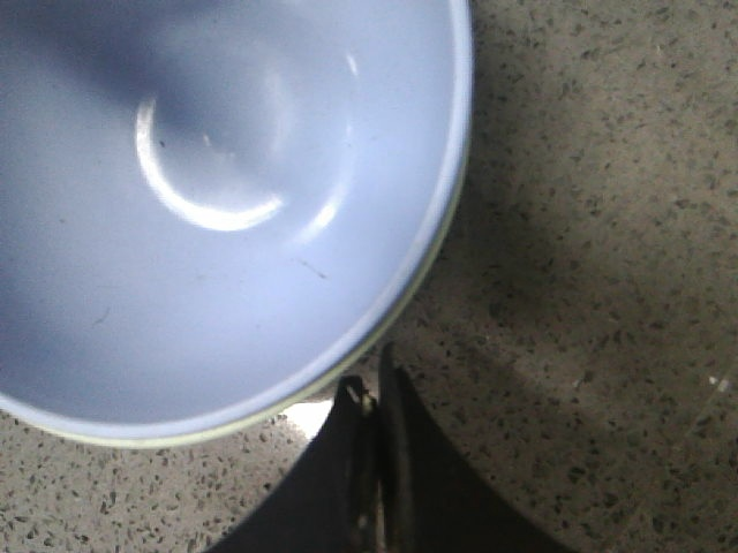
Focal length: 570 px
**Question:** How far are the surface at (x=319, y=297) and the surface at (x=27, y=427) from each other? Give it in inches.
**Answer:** 4.3 inches.

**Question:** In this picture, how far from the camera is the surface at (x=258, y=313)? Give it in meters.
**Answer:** 0.142 meters.

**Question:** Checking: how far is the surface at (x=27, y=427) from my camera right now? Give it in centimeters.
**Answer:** 17.5 centimeters.

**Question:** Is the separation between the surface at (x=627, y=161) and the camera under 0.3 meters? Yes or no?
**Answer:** Yes.

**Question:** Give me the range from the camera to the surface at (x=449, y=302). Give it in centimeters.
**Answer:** 16.2 centimeters.

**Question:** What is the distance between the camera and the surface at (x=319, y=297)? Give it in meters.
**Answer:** 0.139 meters.

